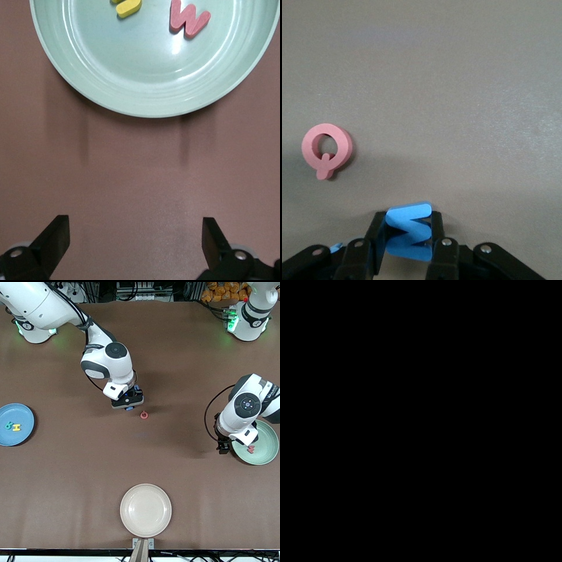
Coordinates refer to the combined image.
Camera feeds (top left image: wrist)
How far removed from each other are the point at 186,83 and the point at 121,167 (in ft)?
0.326

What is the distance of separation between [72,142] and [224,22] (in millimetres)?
177

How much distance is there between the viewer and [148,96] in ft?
0.657

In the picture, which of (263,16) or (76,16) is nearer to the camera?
(263,16)

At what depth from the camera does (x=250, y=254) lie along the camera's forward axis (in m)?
0.102

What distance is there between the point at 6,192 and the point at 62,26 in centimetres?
17.0

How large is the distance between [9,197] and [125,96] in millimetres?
156

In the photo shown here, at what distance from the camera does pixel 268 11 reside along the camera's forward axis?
0.177 meters

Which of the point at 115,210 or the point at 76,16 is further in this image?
the point at 115,210

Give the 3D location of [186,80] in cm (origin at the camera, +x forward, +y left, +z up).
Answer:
(20.1, -4.2, 5.3)

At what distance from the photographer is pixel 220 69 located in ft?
0.635

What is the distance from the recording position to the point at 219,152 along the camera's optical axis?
0.698ft

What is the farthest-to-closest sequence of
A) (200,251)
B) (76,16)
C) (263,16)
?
1. (200,251)
2. (76,16)
3. (263,16)

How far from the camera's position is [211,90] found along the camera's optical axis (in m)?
0.187

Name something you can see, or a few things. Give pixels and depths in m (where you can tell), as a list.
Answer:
- green plate [154, 69]: 0.203 m
- yellow letter [127, 7]

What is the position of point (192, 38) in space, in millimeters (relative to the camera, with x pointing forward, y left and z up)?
(198, -46, 90)

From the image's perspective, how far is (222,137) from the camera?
0.211m

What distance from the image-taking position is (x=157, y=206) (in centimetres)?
22.3
